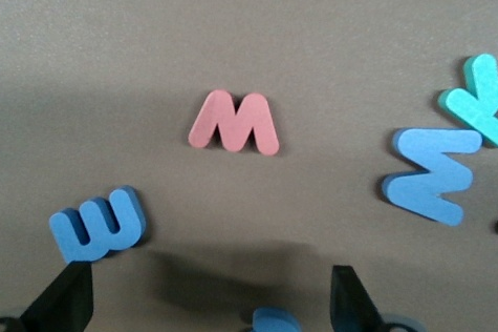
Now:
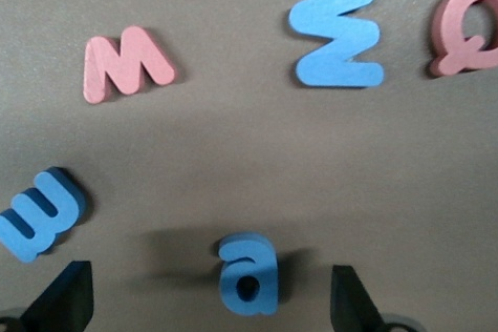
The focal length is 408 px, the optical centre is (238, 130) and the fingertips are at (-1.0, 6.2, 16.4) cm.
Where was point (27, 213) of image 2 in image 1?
[91, 221]
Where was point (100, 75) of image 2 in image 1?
[211, 124]
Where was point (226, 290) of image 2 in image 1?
out of view
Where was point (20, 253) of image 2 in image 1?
[68, 255]
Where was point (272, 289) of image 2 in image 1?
out of view
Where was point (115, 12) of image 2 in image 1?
[244, 72]
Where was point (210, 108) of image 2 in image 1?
[294, 188]
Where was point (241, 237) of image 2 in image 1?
[279, 316]
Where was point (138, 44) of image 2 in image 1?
[257, 111]
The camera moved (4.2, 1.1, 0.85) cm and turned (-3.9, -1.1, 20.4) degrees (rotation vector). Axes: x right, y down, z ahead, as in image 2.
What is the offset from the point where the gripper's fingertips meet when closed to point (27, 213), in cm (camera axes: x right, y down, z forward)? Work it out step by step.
Match in image 1: (91, 221)
Lens distortion: small
Without the rotation = (91, 221) rotated by (3.9, 1.1, -20.4) degrees = (137, 235)
Parallax in x = 137 - 27 = 110 px
Pixels from centre = 137 - 238 = -101 px
Depth = (focal length * move right - pixels from centre * move ahead) / parallax = (408 * 4.2 - (-101) * 0.85) / 110 = (1713.6 - (-85.85)) / 110 = 1799.45 / 110 = 16.4 cm
Right of the camera = (x - centre x) * depth / focal length = (27 - 238) * 16.4 / 408 = -8.5 cm
Down from the camera = (y - centre y) * depth / focal length = (213 - 130) * 16.4 / 408 = 3.3 cm
From the fingertips = (right, down, depth) - fingertips = (-8.5, 3.3, 16.4) - (-1.0, 6.2, 16.4) = (-7.5, -2.9, 0.0) cm
Is that point where the fingertips would close? no
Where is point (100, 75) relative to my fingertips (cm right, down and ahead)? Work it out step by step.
Match in image 1: (211, 124)
Lens distortion: small
Without the rotation = (211, 124) rotated by (3.9, 1.1, -20.4) degrees = (213, 105)
Parallax in x = 213 - 100 = 113 px
Pixels from centre = 213 - 238 = -25 px
Depth = (focal length * move right - pixels from centre * move ahead) / parallax = (408 * 4.2 - (-25) * 0.85) / 113 = (1713.6 - (-21.25)) / 113 = 1734.85 / 113 = 15.4 cm
Right of the camera = (x - centre x) * depth / focal length = (100 - 238) * 15.4 / 408 = -5.2 cm
Down from the camera = (y - centre y) * depth / focal length = (75 - 130) * 15.4 / 408 = -2.1 cm
From the fingertips = (right, down, depth) - fingertips = (-5.2, -2.1, 15.4) - (-1.0, 6.2, 16.4) = (-4.2, -8.3, -1.0) cm
Is that point where the fingertips would close? no
